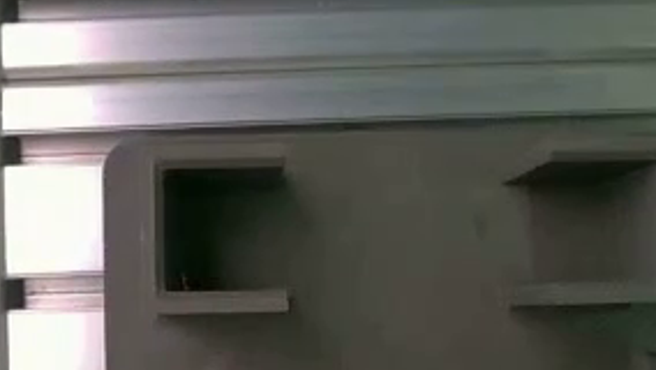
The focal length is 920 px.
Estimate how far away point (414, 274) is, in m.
0.247
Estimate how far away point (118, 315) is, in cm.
24.5
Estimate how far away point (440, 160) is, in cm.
24.9
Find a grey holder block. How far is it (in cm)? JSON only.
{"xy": [606, 204], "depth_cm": 24.3}
